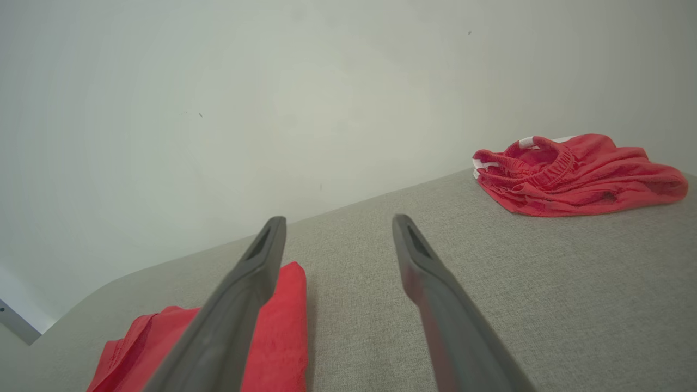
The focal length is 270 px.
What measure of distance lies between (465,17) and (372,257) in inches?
19.47

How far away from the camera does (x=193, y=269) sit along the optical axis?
43.5cm

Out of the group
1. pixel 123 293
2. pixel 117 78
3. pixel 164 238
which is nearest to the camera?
pixel 123 293

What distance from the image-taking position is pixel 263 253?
89mm

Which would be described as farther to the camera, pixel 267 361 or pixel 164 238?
pixel 164 238

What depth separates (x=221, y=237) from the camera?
715mm

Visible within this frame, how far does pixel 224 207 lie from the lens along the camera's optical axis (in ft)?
2.229

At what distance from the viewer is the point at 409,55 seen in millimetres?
521

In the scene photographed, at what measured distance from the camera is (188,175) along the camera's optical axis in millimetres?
648

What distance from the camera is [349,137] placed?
1.945 ft

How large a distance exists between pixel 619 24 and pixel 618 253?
557 millimetres

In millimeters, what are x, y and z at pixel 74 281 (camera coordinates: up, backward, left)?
(-205, -805, 854)

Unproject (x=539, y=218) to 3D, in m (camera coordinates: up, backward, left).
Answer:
(-0.002, -0.276, -0.199)

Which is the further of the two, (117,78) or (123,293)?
(117,78)

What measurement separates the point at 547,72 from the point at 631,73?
0.174 meters

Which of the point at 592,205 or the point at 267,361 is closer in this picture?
the point at 267,361

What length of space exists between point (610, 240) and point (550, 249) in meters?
0.049

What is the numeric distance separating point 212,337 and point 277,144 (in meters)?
0.594

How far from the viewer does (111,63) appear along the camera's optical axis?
54.8 centimetres

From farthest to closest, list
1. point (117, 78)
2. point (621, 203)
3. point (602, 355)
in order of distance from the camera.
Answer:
point (117, 78) > point (621, 203) > point (602, 355)

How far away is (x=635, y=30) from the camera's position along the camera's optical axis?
475 millimetres

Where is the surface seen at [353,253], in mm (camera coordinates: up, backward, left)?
(-46, -327, -6)

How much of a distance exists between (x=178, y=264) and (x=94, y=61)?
0.485 m
